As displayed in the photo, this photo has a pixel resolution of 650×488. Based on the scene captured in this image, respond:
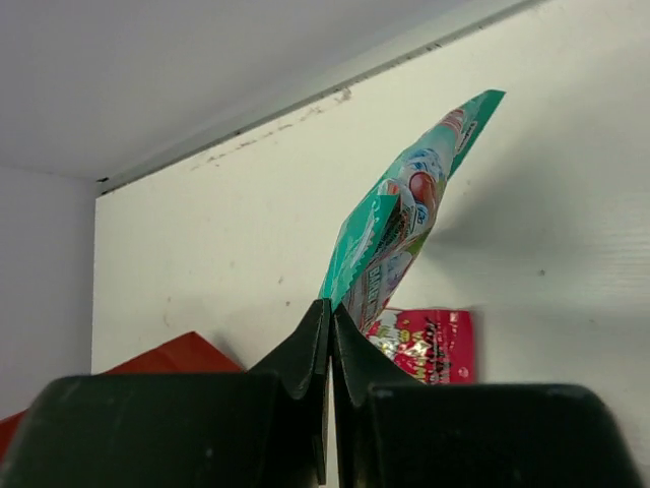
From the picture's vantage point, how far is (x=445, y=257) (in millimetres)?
310

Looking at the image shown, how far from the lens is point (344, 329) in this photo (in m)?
0.108

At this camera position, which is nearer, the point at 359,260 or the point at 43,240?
the point at 359,260

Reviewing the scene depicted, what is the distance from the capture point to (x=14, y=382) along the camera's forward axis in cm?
71.5

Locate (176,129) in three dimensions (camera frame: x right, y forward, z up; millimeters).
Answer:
(-229, 579, 176)

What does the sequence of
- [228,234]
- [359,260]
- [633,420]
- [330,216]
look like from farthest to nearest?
[228,234]
[330,216]
[633,420]
[359,260]

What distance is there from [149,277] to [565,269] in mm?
582

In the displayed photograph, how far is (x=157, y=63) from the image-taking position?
0.406m

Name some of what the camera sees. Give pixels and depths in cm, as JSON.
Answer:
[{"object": "teal packet", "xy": [404, 219], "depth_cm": 15.4}]

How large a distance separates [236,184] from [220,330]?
0.600 ft

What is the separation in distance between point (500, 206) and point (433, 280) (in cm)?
7.5

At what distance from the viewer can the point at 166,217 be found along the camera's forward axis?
1.990 feet

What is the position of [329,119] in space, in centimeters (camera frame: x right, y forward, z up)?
(-0.4, 39.7, 13.0)

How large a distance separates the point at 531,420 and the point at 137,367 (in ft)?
1.522

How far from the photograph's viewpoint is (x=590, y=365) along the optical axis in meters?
0.244

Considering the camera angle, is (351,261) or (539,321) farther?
(539,321)

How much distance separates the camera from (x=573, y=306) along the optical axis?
25.2cm

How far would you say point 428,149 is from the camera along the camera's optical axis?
177mm
